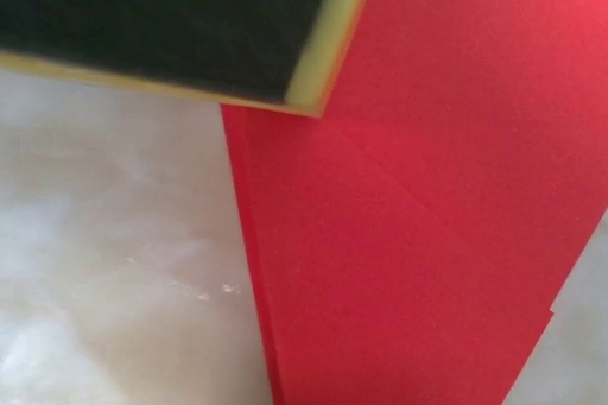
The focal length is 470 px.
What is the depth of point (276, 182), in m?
0.105
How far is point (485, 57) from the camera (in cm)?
10.8
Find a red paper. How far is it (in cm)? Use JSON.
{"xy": [420, 220], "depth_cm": 10.5}
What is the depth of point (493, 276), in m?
0.109
